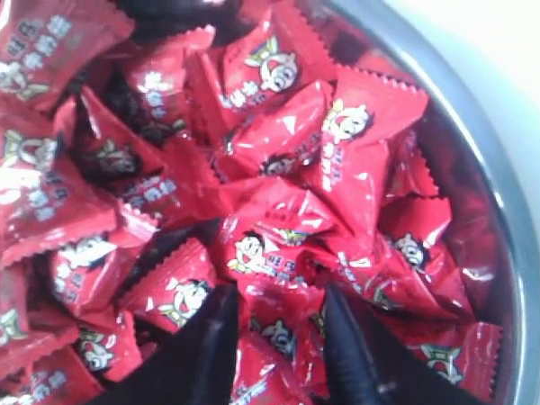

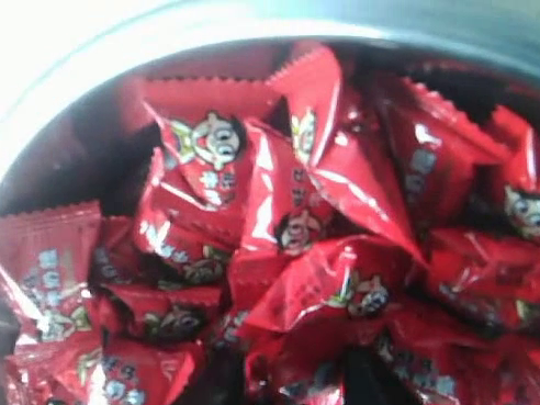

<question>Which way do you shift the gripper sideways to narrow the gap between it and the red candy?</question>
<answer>left</answer>
